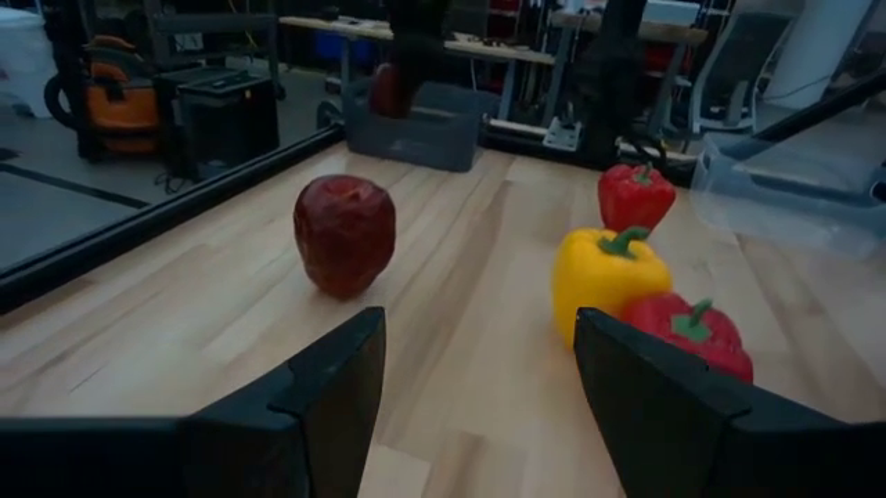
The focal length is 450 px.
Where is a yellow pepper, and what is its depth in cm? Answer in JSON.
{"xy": [611, 271], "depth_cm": 27.3}
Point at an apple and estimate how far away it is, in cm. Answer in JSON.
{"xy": [346, 215], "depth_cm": 29.5}
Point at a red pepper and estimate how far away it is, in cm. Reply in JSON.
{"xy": [634, 192], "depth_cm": 42.8}
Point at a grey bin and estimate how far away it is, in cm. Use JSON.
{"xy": [429, 139], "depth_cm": 56.9}
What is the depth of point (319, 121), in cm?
69.8
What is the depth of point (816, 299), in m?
0.406
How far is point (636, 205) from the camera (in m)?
0.431
